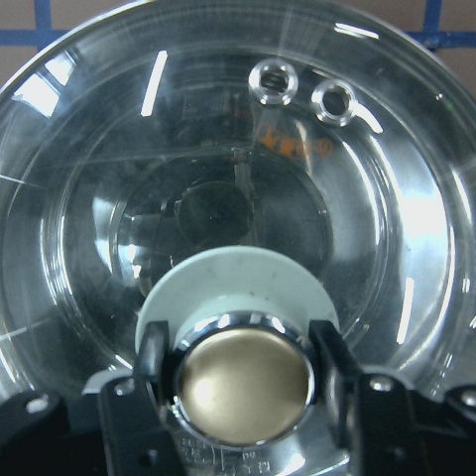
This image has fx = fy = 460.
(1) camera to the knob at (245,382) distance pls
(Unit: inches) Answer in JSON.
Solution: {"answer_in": 5.3}
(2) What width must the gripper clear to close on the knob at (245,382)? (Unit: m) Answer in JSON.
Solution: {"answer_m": 0.036}
